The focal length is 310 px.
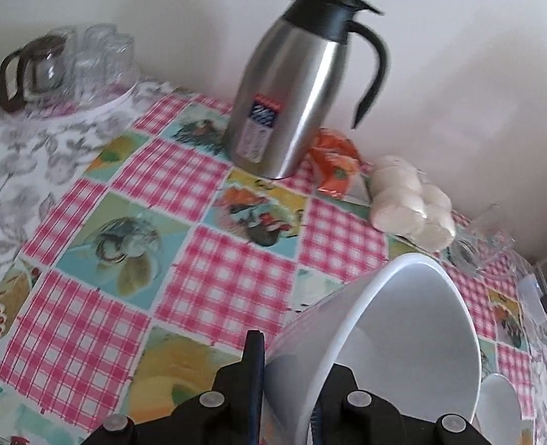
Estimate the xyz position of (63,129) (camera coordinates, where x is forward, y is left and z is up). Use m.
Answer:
(0.379, 0.315, 0.151)

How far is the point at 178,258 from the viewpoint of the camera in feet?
1.03

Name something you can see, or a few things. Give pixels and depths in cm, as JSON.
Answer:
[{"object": "bowl", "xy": [403, 333], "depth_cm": 14.5}]

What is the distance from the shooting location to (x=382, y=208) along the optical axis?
0.42 metres

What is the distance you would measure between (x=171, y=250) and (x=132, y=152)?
0.544 ft

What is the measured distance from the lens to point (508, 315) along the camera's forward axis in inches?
17.51

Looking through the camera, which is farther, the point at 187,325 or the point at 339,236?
the point at 339,236

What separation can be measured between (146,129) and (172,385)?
1.184 ft

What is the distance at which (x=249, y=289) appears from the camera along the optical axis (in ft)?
1.04

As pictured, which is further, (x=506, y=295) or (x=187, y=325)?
(x=506, y=295)

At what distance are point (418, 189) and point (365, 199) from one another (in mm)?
88

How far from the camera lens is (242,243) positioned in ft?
1.16

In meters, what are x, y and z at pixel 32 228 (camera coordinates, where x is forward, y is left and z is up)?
(0.271, 0.268, 0.003)

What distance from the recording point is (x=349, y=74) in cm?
50.1

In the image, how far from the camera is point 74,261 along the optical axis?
26.8 centimetres

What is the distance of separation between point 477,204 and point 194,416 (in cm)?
73.6

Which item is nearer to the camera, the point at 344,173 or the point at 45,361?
the point at 45,361

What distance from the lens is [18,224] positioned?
0.872 feet
